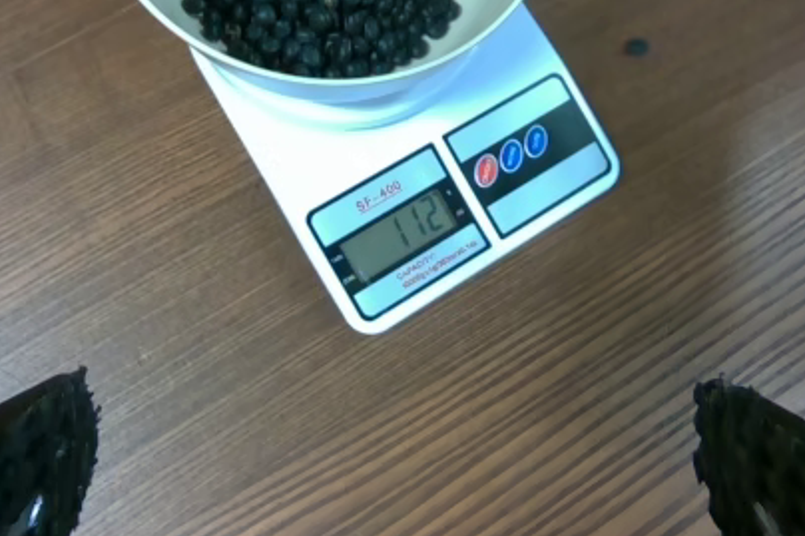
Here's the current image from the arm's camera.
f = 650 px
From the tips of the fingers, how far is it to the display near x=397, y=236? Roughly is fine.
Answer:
20 cm.
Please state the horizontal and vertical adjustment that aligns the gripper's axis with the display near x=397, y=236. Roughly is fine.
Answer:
Left by 1 cm, down by 8 cm.
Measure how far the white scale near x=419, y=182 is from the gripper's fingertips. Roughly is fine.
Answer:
About 20 cm.
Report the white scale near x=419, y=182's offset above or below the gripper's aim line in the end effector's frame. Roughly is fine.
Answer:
Down by 6 cm.
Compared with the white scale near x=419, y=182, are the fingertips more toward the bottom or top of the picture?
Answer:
Bottom.
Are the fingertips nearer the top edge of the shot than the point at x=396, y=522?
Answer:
Yes.
